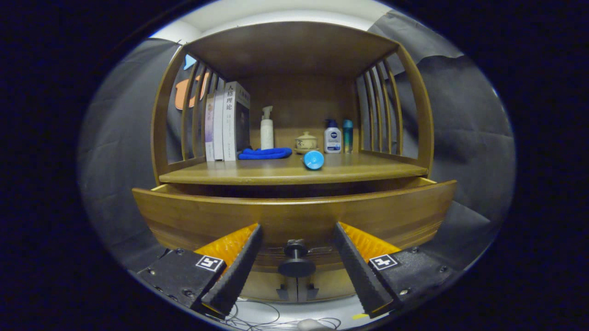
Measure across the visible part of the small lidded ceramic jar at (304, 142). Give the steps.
Physical span: about 7.7 cm
Edges: (295, 146), (317, 138)
Span in the image = sqrt((317 - 295)^2 + (146 - 138)^2) = 23 px
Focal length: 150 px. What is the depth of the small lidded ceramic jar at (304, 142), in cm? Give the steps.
Distance from the camera = focal length * physical span / span in the image = 150 * 7.7 / 23 = 50.2 cm
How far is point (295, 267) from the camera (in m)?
0.100
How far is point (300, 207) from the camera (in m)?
0.137
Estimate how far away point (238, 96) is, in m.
0.364
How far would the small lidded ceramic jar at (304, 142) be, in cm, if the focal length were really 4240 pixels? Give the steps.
Distance from the camera = focal length * physical span / span in the image = 4240 * 7.7 / 23 = 1419.5 cm
